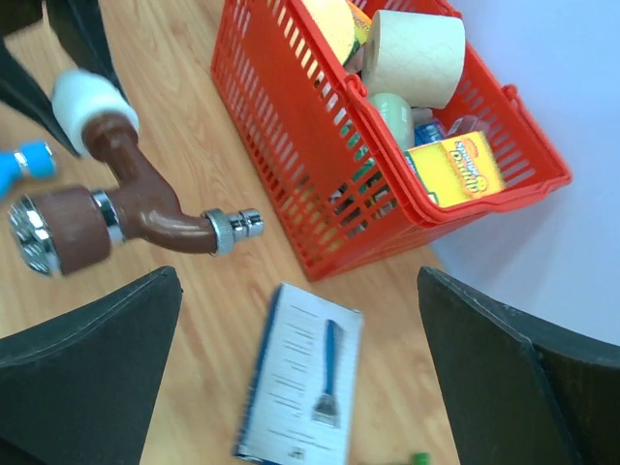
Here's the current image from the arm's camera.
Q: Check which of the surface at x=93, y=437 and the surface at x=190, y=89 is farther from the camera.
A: The surface at x=190, y=89.
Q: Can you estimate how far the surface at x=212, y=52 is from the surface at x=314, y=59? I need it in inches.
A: 12.5 inches.
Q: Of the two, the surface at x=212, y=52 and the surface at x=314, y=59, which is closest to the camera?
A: The surface at x=314, y=59.
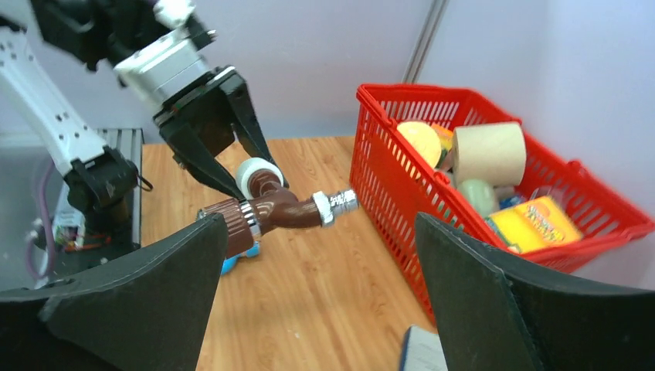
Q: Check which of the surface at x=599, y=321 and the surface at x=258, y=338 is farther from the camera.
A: The surface at x=258, y=338.
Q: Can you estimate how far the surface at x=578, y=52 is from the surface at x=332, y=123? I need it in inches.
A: 23.4 inches.
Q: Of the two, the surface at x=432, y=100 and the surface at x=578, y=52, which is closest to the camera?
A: The surface at x=578, y=52.
